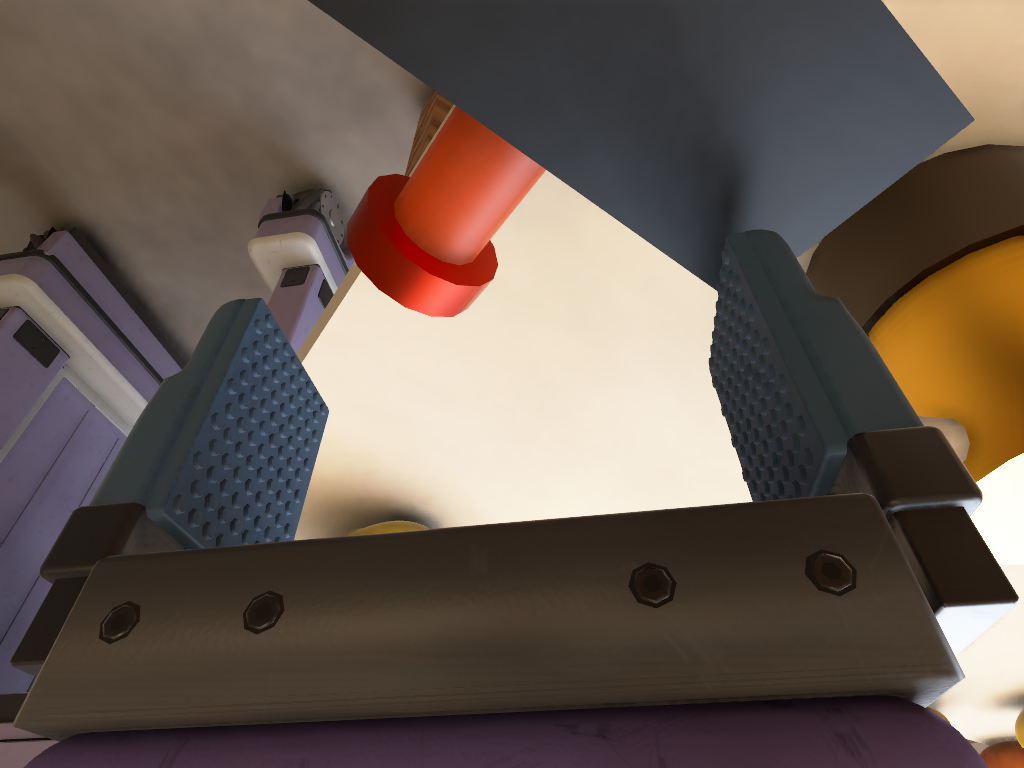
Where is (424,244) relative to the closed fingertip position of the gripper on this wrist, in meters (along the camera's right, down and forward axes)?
(-0.021, -0.027, 0.028)

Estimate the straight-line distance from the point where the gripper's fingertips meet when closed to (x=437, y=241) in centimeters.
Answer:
4.2

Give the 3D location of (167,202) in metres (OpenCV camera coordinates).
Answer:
(-0.609, -0.321, 1.026)

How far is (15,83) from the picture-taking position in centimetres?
88.0

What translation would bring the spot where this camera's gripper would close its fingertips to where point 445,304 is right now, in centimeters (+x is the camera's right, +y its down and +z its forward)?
(-1.6, -1.2, 3.6)

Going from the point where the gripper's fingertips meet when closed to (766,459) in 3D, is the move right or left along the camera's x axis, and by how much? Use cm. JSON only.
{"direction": "right", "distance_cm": 4.8}

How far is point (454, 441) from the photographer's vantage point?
35.3cm

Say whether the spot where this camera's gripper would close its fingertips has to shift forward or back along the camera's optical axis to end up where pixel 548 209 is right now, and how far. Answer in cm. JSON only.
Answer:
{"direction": "forward", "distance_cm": 10.7}

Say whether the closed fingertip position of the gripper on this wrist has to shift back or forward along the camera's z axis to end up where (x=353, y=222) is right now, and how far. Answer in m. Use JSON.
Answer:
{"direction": "forward", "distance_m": 0.033}

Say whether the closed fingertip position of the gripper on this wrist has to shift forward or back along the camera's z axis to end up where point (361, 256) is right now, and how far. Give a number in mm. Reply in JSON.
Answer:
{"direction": "forward", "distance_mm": 29}

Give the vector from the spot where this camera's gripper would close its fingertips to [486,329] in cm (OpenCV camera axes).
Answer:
(-1.0, -1.6, 15.6)

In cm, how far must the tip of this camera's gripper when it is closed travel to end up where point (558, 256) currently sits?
13.4

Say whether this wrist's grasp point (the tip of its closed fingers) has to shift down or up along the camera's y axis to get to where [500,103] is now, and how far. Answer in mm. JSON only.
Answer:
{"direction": "up", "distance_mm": 38}

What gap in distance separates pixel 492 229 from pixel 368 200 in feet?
0.113

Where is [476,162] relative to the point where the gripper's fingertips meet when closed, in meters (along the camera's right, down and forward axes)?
(-0.006, -0.043, 0.012)

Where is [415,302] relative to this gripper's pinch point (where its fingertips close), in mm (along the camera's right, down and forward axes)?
(-24, -12, 32)

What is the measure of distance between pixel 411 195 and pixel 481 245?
23 mm

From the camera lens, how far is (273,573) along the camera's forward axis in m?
0.069

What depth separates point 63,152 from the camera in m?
0.959

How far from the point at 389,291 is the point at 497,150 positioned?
4.8cm
